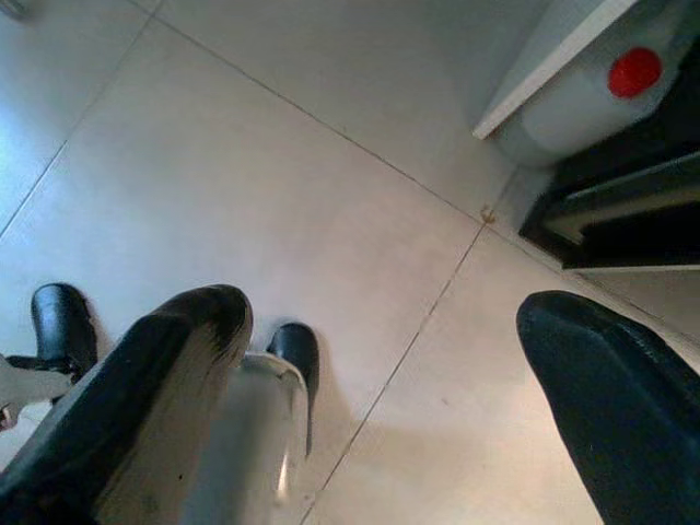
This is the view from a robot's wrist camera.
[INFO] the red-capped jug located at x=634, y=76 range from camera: 43.2 cm.
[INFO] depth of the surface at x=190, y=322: 7.2 cm.
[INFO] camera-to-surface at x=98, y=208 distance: 62.4 cm.
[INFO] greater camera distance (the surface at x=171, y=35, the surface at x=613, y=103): The surface at x=171, y=35.
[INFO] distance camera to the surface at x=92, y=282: 61.9 cm.
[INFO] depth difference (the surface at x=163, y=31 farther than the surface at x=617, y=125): 15.0 cm.
